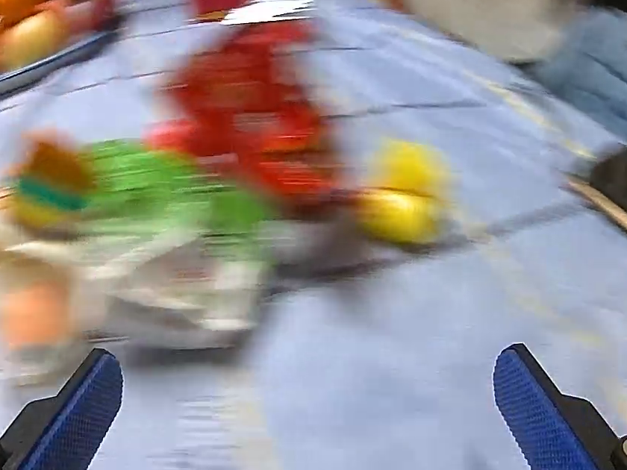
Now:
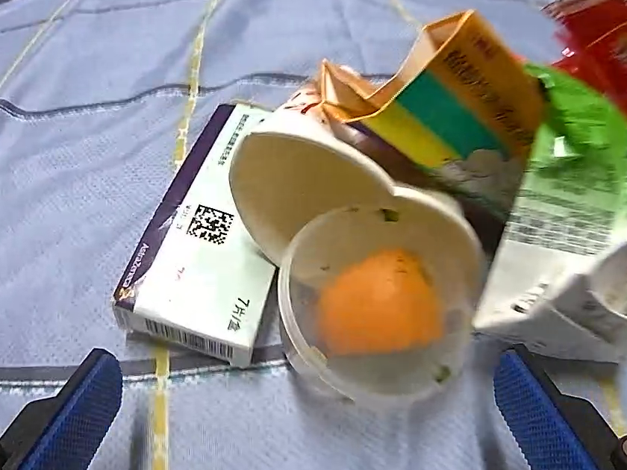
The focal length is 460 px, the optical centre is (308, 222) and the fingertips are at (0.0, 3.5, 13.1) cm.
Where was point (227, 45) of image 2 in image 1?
[15, 152]
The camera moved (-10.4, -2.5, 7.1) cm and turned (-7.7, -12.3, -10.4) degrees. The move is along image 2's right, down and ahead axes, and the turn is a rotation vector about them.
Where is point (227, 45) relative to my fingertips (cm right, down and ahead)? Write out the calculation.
Match in image 1: (15, 152)
Lens distortion: too large to triangulate
Depth by eye ≈ 27.7 cm
Right of the camera ≈ -5.2 cm
Down from the camera ≈ -11.3 cm
From the fingertips = (right, down, depth) - fingertips = (-5.2, -11.3, 27.7) - (0.0, 3.5, 13.1) = (-5.2, -14.8, 14.6) cm
Would closing now pinch that exact spot? no
